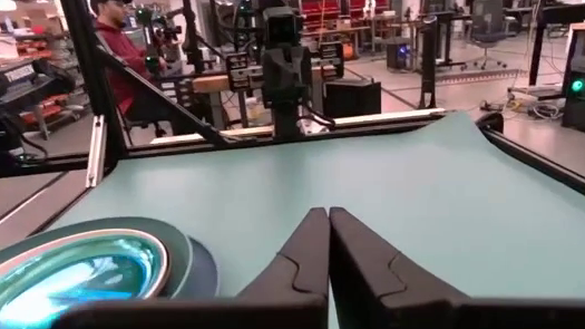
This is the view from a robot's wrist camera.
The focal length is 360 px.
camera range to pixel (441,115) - 30.0 inches.
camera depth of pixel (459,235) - 15.6 inches.
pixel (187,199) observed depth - 21.4 inches.
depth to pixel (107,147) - 27.9 inches.
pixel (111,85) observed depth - 27.8 inches.
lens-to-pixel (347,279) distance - 3.1 inches.
